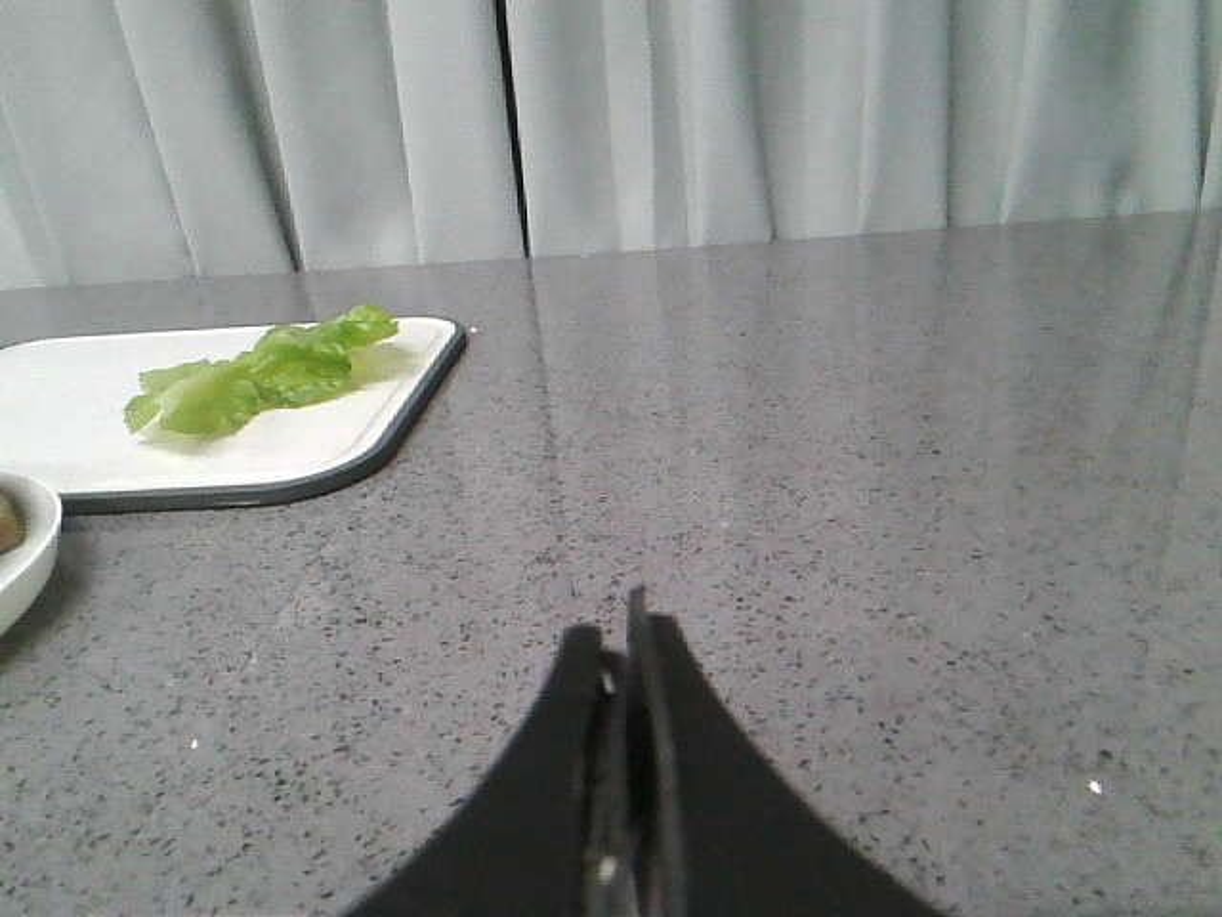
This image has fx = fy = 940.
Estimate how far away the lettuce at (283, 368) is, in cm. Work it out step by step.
True size ≈ 13.9 cm
Opposite edges: (126, 424), (396, 329)
Apparent size = √((396 - 126)² + (424 - 329)²) = 286 px
Distance from the camera = focal length · true size / apparent size = 940 · 13.9 / 286 = 45.7 cm
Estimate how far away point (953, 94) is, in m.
0.698
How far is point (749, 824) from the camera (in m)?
0.072
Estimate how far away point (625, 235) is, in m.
0.761
